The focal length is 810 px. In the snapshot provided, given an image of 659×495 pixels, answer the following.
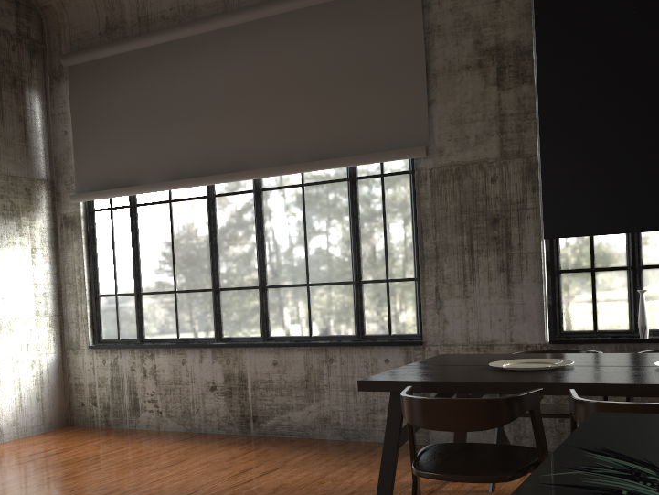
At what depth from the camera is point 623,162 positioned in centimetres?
704

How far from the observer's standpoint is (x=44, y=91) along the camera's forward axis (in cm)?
990

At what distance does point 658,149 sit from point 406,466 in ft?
11.0

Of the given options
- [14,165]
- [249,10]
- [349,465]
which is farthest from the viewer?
[14,165]

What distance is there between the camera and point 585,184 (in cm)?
717

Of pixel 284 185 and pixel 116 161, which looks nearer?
pixel 284 185

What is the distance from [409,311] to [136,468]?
3.00 m

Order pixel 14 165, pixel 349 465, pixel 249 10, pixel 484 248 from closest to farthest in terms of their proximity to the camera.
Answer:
1. pixel 349 465
2. pixel 484 248
3. pixel 249 10
4. pixel 14 165

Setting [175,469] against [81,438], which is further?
[81,438]

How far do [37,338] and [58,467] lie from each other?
7.95 feet

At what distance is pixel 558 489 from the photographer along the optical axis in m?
1.31

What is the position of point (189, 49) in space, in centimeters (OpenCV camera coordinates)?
(-153, -215, 896)

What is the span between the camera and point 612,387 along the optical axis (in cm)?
432

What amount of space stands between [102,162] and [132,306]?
1742 mm

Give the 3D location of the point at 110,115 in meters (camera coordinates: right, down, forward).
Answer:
(-2.56, -1.53, 9.48)

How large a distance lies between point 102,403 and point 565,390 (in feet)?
21.7

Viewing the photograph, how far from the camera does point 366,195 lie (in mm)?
8171

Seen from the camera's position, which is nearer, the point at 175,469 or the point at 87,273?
the point at 175,469

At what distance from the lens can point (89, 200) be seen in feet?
31.2

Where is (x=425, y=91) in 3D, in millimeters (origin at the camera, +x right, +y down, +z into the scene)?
(889, -1450, 7769)

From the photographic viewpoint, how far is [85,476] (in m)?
6.99

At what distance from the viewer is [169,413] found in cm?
911

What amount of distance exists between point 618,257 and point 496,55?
2091 millimetres
